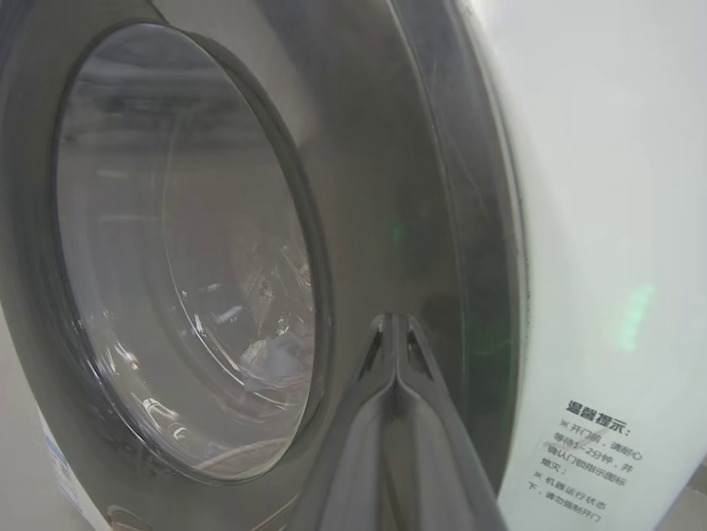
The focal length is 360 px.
Guess how far the spot at <587, 160> is from the lens.
Options: 0.145 m | 0.093 m
0.093 m
the depth at the spot at <537, 489>?
Options: 0.321 m | 0.116 m | 0.070 m | 0.193 m
0.116 m
How far does the spot at <619, 220> lie from the point of view of this shot?
Options: 0.061 m | 0.093 m
0.093 m
In this image, which is closer: the spot at <688, 287> or the spot at <15, 395>?
Options: the spot at <688, 287> | the spot at <15, 395>
the spot at <688, 287>
Tell me the distance from the viewpoint to the spot at <705, 26>.
Options: 0.124 m | 0.199 m | 0.077 m | 0.320 m
0.077 m
distance the spot at <537, 489> and the spot at <15, 395>
Options: 0.906 m | 0.461 m
0.906 m
Depth reading at the spot at <613, 489>?
Options: 0.061 m | 0.106 m
0.106 m
